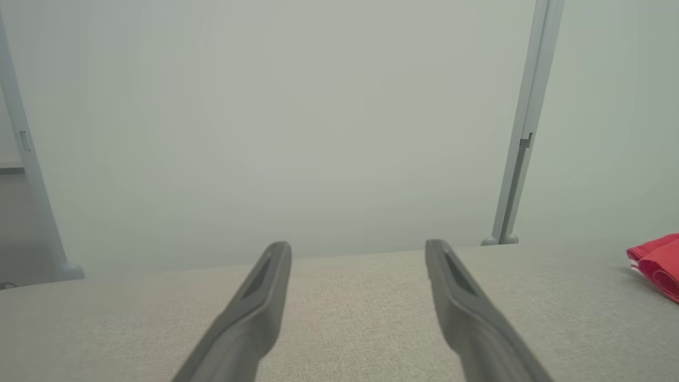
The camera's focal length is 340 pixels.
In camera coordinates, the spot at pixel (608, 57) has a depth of 75.5 centimetres.
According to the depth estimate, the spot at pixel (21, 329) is 31.4 centimetres from the camera.
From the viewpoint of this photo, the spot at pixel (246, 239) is 74.1 centimetres away.
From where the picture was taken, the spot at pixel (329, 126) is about 70.1 centimetres away.
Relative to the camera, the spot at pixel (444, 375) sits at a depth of 24.6 centimetres.
